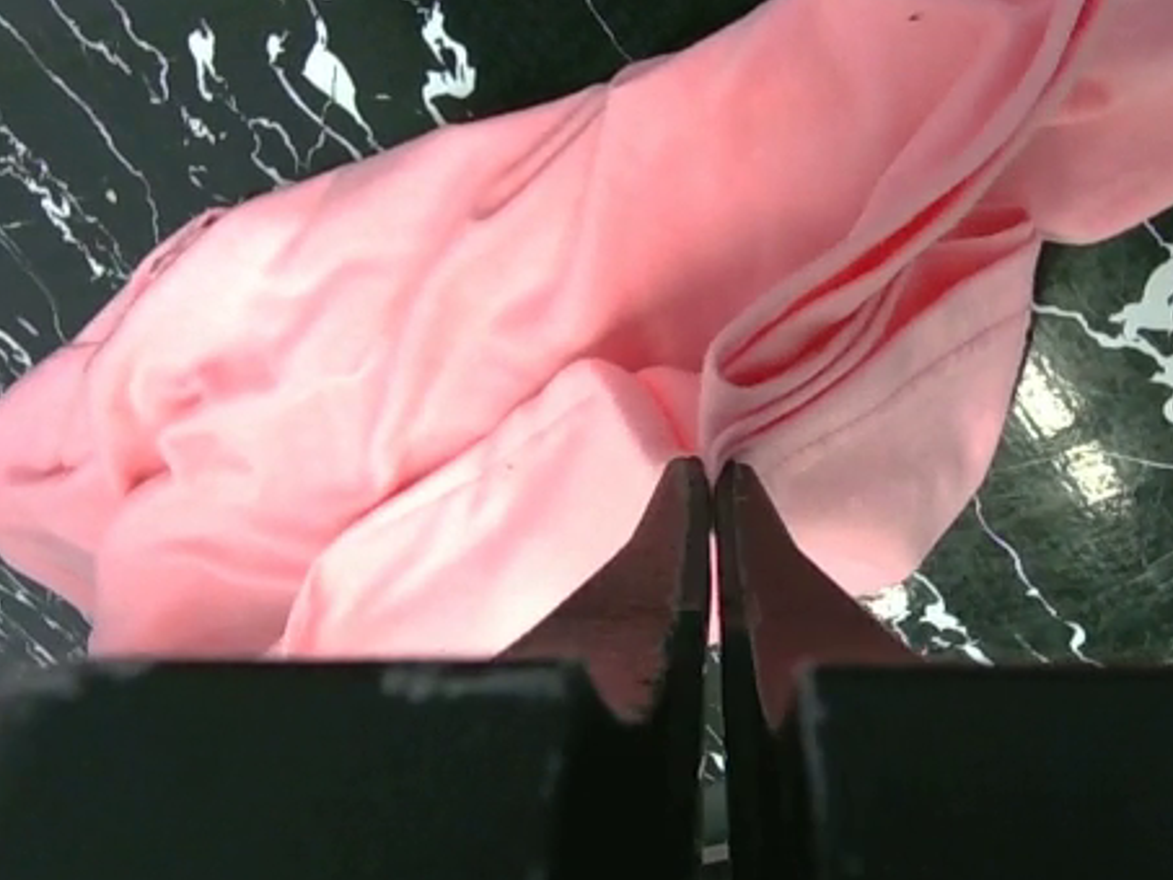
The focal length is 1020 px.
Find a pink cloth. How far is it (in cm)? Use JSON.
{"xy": [394, 392], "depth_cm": 30.2}
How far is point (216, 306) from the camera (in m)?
0.317
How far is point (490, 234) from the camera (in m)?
0.260
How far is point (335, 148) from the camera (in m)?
0.292
